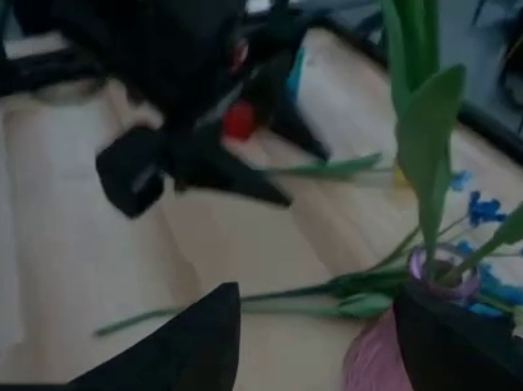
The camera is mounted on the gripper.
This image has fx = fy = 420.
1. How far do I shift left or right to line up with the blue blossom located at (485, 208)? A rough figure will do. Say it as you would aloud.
seven inches right
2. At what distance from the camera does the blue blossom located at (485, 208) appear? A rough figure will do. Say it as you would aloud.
fifteen inches
